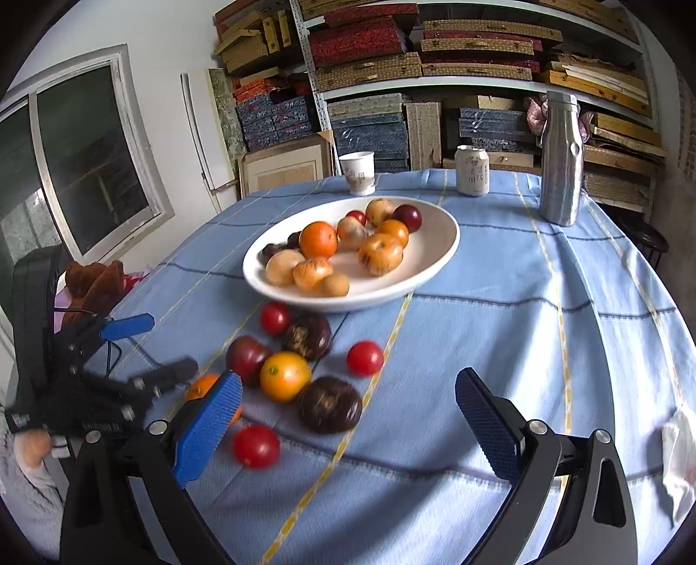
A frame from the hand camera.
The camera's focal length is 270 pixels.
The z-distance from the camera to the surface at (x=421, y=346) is 8.2 in.
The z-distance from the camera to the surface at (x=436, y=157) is 46.9 in.
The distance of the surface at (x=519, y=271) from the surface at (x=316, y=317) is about 8.7 in.
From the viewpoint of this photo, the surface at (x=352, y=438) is 6.2 in away.
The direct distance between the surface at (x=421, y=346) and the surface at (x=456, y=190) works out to 15.5 in.
